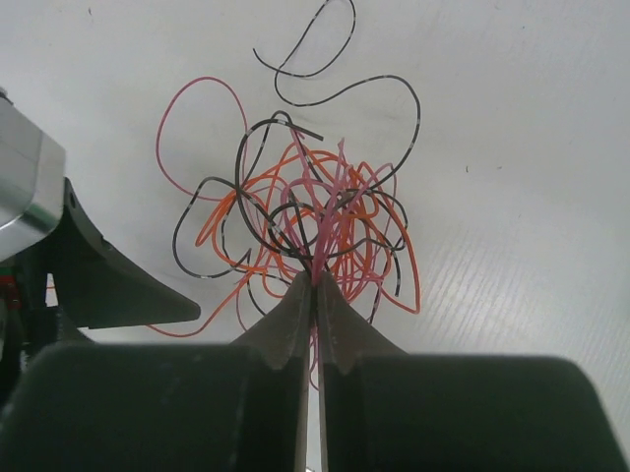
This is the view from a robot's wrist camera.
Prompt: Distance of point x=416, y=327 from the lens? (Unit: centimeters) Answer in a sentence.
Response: From where the picture was taken, point x=416, y=327 is about 28.2 cm away.

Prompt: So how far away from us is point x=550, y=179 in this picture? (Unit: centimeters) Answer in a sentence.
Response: Looking through the camera, point x=550, y=179 is about 27.6 cm away.

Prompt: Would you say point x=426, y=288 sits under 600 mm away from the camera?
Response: yes

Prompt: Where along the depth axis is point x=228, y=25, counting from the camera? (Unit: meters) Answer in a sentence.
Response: Relative to the camera, point x=228, y=25 sits at a depth of 0.330 m.

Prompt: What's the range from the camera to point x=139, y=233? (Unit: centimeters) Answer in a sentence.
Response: Point x=139, y=233 sits 32.7 cm from the camera.

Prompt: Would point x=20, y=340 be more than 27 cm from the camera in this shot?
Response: no

